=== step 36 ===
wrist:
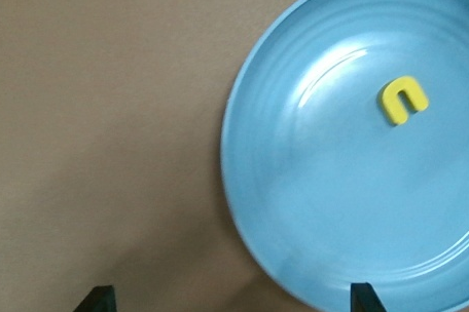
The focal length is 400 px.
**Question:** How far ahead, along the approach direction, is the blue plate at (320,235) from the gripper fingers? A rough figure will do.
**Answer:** 69 millimeters

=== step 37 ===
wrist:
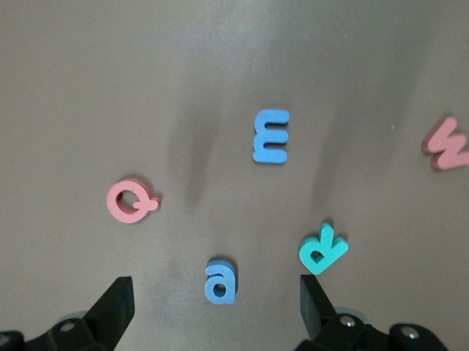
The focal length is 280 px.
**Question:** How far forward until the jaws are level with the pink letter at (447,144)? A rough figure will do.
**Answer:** 38 millimeters

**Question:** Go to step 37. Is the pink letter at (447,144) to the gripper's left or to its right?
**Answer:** right

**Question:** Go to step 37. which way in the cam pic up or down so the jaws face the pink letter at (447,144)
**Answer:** up

